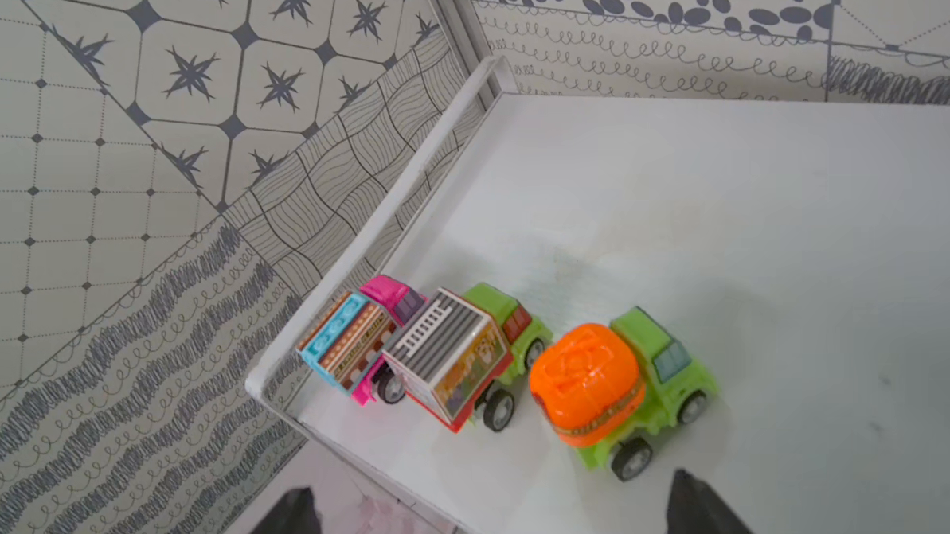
If the gripper were lined up over the green box truck seen at (459, 359) but meant to reach the orange drum seen at (619, 395), which way should it shift in the image, left or right?
right
Should a planner that only sees the right half of the picture be able to grasp the orange drum seen at (619, 395)?
yes
